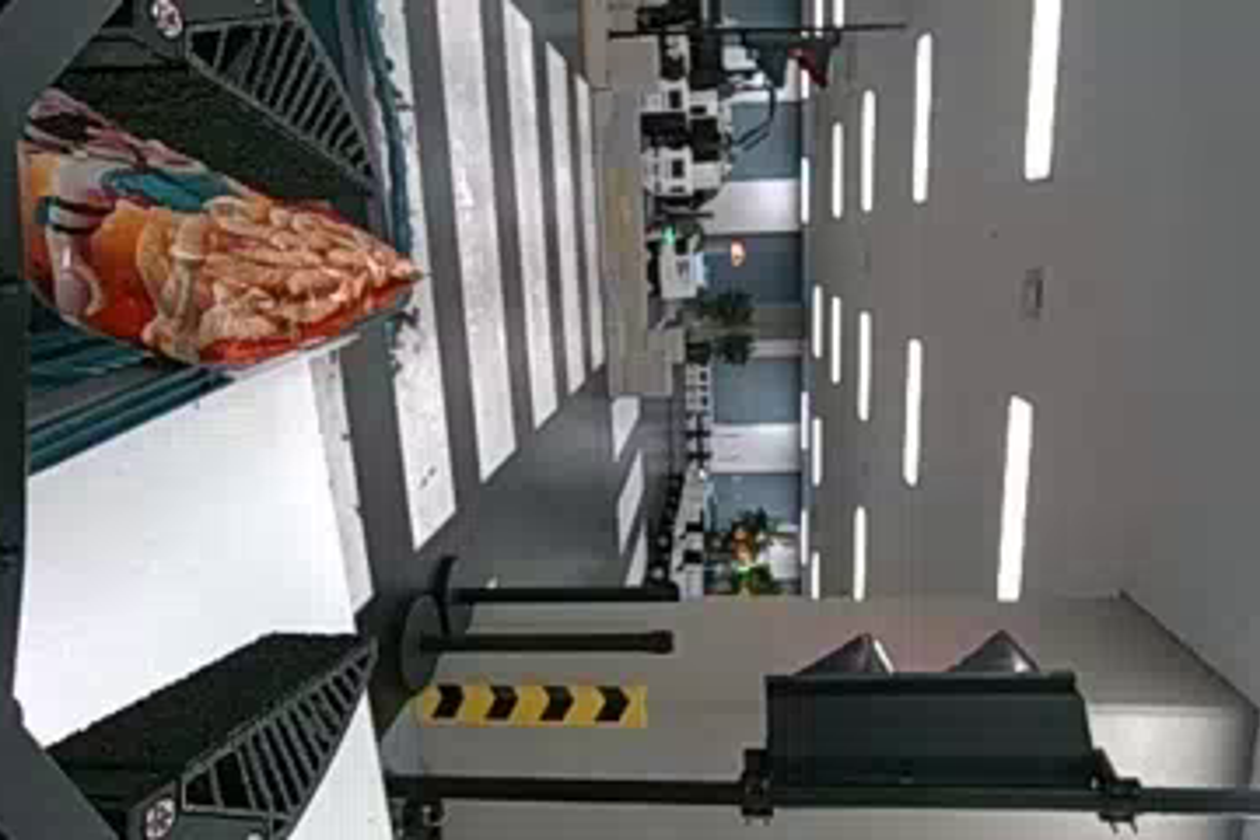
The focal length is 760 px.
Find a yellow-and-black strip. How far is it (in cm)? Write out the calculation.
Location: (530, 708)
Opposite edges: (414, 705), (645, 705)
Size in the image = 645 - 414 = 231 px
Real size ~ 78.6 cm
Distance from the camera = focal length * real size / size in the image = 760 * 78.6 / 231 = 258.6 cm
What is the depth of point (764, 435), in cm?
1230.6
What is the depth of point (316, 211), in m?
0.360
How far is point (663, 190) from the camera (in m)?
9.058
